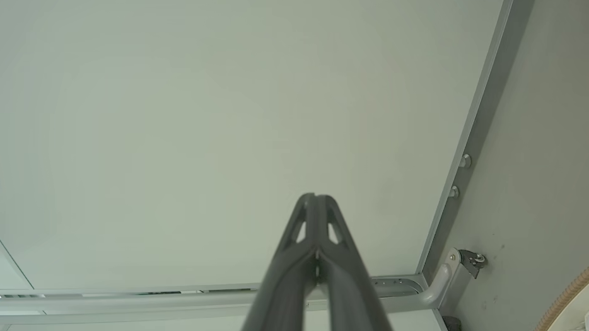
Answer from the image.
* **camera range to the spot at pixel (536, 105):** 22.6 inches
* **true distance the spot at pixel (431, 176) to the spot at pixel (536, 105):** 10.4 inches
* **closer: the spot at pixel (116, 50) or the spot at pixel (569, 290):** the spot at pixel (569, 290)
* **the spot at pixel (431, 176) or the spot at pixel (524, 140) in front:** the spot at pixel (524, 140)
* **the spot at pixel (140, 135) camera depth:** 26.4 inches
